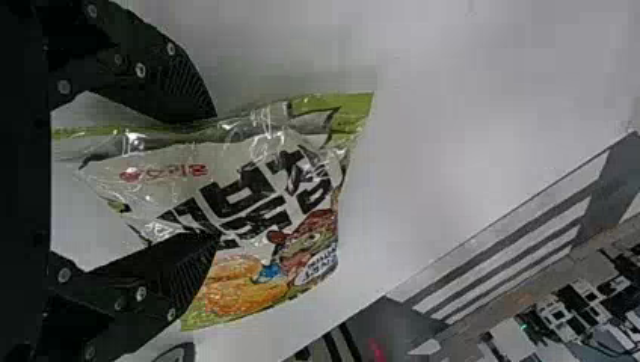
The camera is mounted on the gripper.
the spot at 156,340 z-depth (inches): 14.7
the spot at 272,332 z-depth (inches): 19.7
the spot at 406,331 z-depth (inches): 181.0
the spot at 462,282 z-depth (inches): 155.3
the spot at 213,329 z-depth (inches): 16.2
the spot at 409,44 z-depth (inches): 9.1
